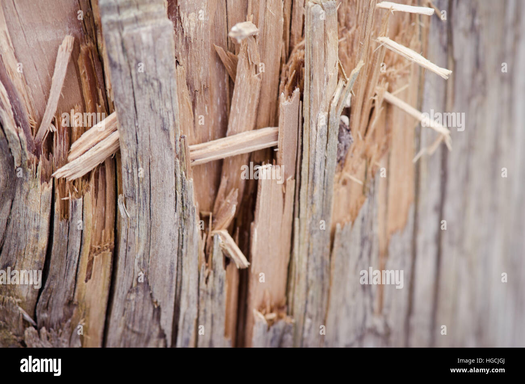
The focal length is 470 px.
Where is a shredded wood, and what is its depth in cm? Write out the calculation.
Location: (55, 86)
Endpoints: (41, 141), (69, 34)
Apparent size = sqrt((69 - 41)^2 + (141 - 34)^2) = 111 px
True size ≈ 6.0 cm
Depth = focal length * true size / apparent size = 470 * 6.0 / 111 = 25.4 cm
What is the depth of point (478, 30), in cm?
32.4
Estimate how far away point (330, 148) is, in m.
0.278
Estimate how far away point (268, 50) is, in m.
0.272
